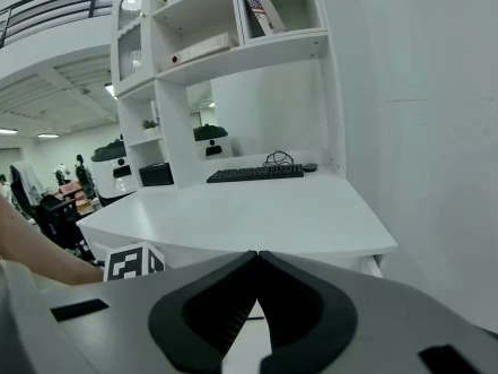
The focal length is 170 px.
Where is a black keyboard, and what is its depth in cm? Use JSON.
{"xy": [282, 172], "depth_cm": 68.3}
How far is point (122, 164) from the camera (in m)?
1.040
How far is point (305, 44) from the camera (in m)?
0.518
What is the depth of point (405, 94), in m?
0.485
